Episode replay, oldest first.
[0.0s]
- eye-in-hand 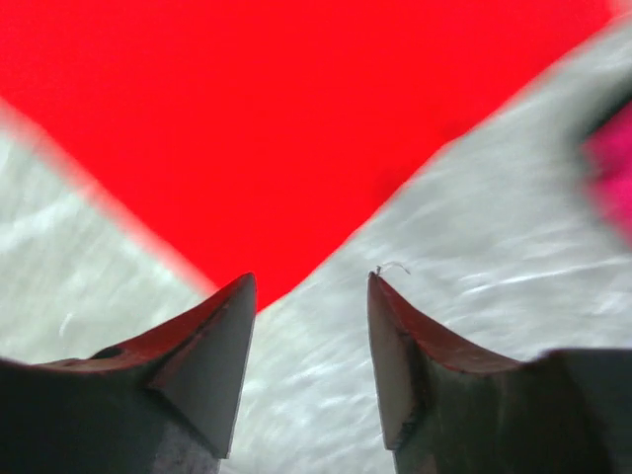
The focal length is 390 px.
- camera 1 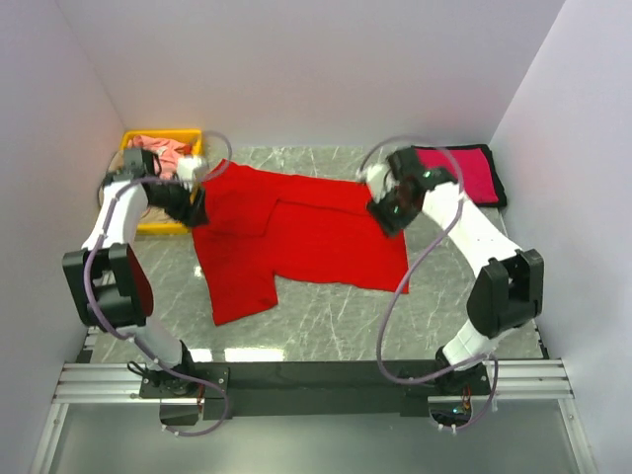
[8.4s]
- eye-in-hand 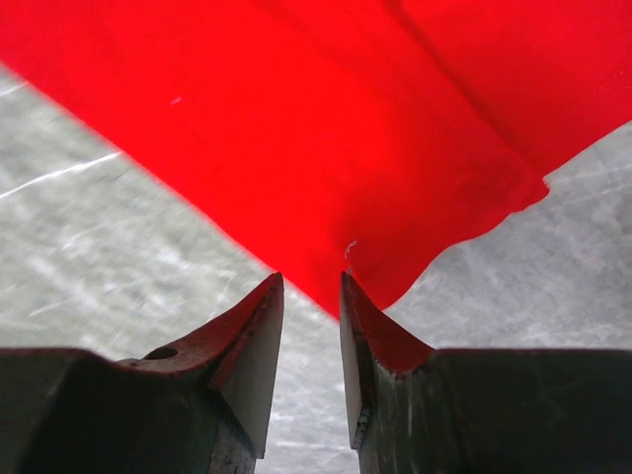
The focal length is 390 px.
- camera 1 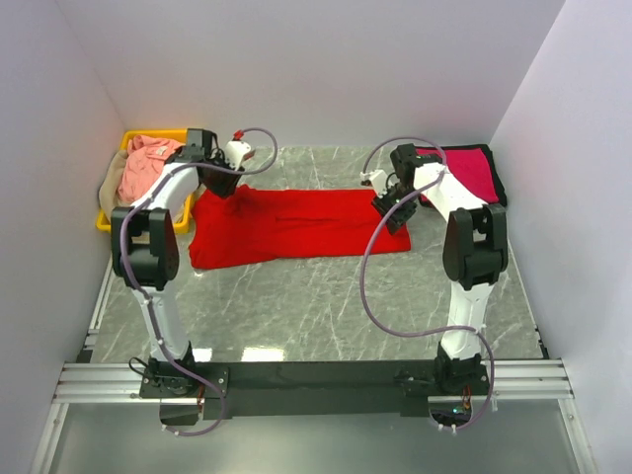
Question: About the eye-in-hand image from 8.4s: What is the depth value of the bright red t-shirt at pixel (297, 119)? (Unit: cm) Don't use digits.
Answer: Sixteen centimetres

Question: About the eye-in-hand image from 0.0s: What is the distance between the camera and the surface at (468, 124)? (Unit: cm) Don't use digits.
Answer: Twenty-seven centimetres

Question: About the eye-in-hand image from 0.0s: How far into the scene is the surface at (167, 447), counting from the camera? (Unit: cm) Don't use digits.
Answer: Seven centimetres

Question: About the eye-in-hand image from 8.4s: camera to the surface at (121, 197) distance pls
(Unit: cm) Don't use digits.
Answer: Twenty centimetres

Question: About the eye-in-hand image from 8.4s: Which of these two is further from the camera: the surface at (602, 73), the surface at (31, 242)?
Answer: The surface at (31, 242)

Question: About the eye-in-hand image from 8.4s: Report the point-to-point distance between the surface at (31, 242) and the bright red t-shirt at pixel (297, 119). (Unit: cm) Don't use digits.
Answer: Eighteen centimetres

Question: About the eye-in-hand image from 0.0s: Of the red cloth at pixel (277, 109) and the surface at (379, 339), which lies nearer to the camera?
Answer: The surface at (379, 339)

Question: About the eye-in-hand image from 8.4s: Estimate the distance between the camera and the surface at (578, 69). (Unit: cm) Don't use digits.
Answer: Fourteen centimetres

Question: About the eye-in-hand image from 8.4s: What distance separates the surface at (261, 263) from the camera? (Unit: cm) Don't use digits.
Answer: Twenty-one centimetres

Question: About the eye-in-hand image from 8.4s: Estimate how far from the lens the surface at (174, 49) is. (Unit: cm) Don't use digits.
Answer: Fifteen centimetres

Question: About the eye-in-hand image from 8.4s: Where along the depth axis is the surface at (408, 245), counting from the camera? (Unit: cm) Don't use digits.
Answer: Nineteen centimetres

